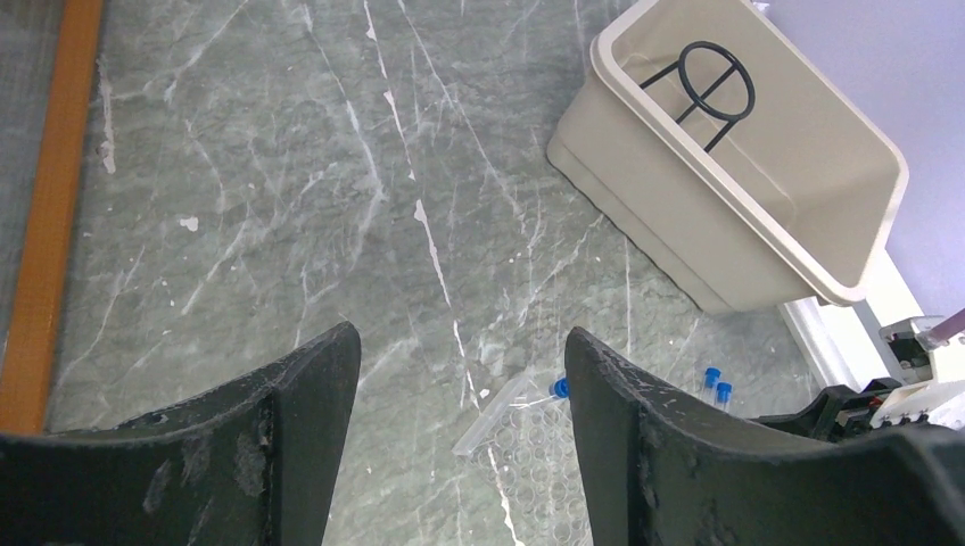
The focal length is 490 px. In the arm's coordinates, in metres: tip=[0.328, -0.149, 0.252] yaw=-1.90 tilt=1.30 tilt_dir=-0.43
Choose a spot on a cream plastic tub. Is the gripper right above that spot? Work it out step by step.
Cream plastic tub: at (758, 216)
Spot straight below the gripper: (359, 417)
Offset right in the picture ≈ 0.257 m
Offset up in the picture ≈ 0.142 m
Picture right, in the arm's axes = (cos(yaw), sin(yaw)) = (cos(-1.90), sin(-1.90)) = (-0.323, -0.946)
Picture up, in the arm's axes = (-sin(yaw), cos(yaw)) = (0.946, -0.323)
Move = offset right × picture right + offset up × picture up = 0.257 × (-0.323, -0.946) + 0.142 × (0.946, -0.323) = (0.051, -0.289) m
New position = tip + move = (0.328, -0.149) + (0.051, -0.289) = (0.379, -0.438) m
Length of the move = √(0.051² + (-0.289)²) = 0.293 m
Lined up (within 0.02 m)? 0.293 ≥ 0.02, so no
